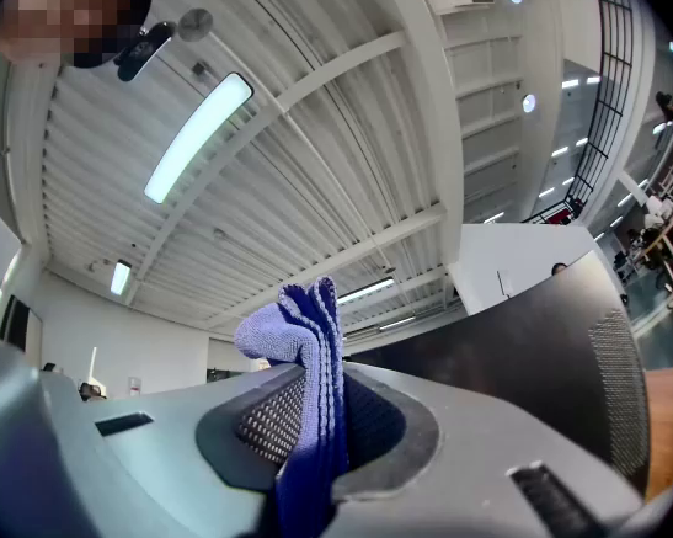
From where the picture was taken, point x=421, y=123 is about 1447 millimeters away.
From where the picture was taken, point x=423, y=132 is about 1521 millimeters away.
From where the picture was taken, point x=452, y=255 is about 3117 millimeters away.
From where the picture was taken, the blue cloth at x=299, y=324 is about 92 millimeters away.
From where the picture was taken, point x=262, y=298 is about 3354 millimeters away.
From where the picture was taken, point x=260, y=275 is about 2956 millimeters away.
